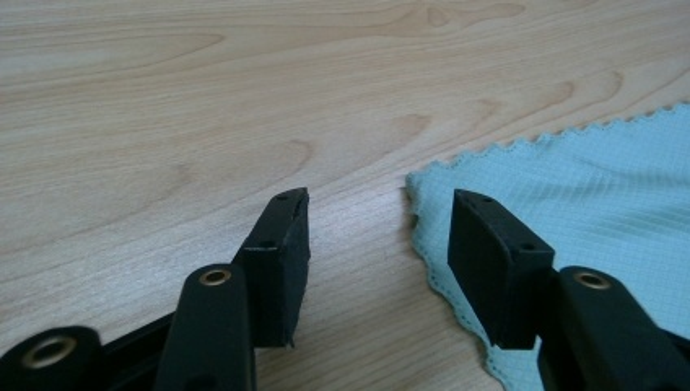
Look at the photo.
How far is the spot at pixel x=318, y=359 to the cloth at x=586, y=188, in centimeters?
12.3 cm

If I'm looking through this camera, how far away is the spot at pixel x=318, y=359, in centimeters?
9.7 cm

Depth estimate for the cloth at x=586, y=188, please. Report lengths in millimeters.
141 mm

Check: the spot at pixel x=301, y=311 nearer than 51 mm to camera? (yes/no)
no

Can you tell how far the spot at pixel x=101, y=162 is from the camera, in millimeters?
114 mm

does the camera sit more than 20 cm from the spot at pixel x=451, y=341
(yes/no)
no

